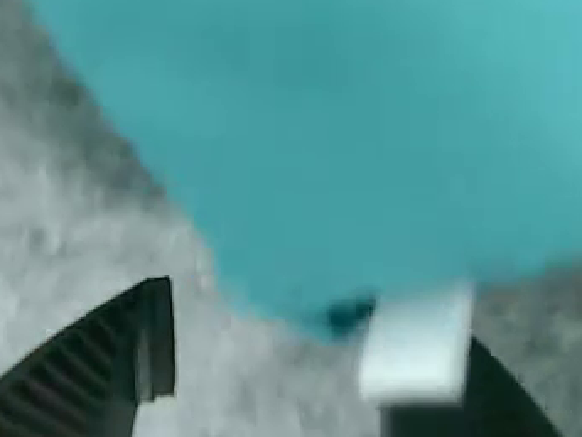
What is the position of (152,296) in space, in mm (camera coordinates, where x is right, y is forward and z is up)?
(-22, 122, -12)

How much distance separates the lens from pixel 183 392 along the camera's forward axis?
0.156 m

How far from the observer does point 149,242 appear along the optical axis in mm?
144

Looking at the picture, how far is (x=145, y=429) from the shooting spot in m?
0.159

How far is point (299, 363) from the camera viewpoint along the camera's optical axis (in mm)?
154

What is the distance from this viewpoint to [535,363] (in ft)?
0.510

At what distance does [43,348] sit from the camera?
106 millimetres

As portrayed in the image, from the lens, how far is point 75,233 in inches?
5.63

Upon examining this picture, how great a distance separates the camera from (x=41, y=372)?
0.102 metres

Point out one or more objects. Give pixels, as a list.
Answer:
- teal hem (356, 100)

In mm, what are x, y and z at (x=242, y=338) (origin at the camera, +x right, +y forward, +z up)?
(-10, 152, -24)
